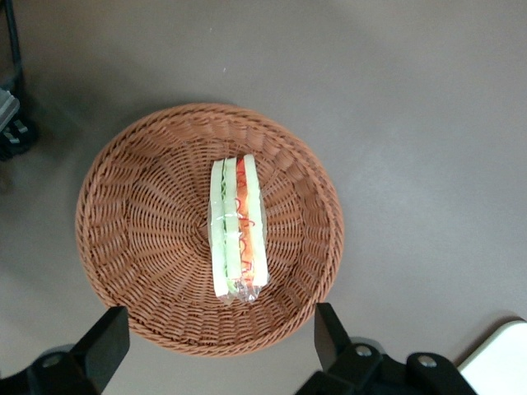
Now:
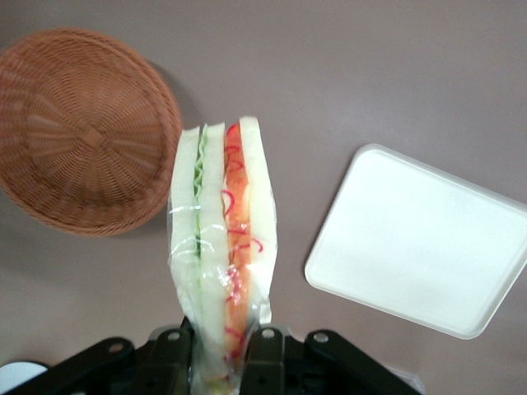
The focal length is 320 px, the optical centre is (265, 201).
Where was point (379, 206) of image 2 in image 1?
[512, 382]
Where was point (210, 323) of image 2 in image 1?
moved
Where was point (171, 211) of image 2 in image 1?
moved
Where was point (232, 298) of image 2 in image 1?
moved
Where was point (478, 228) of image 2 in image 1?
out of view
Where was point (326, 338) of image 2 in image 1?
on the gripper
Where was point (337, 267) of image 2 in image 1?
out of view
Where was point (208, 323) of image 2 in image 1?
moved
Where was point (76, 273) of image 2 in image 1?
[129, 370]
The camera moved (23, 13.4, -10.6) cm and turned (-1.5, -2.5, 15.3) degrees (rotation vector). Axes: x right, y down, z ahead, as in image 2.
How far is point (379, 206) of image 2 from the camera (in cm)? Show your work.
Match in image 1: (512, 382)
Lens distortion: small
With the camera's turn undone = (512, 382) rotated by (1.5, 2.5, -15.3) degrees = (571, 303)
Shift in x = 571 - 379 = 192 px
Pixels from centre = 571 - 265 = 306 px
Depth = (focal length * move right - pixels from centre * move ahead) / shift = (320 * 23 - 306 * (-10.6)) / 192 = (7360 - (-3243.6)) / 192 = 10603.6 / 192 = 55.2 cm
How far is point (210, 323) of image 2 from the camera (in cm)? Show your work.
Match in image 1: it moved, so can't triangulate
Depth: about 12.0 cm
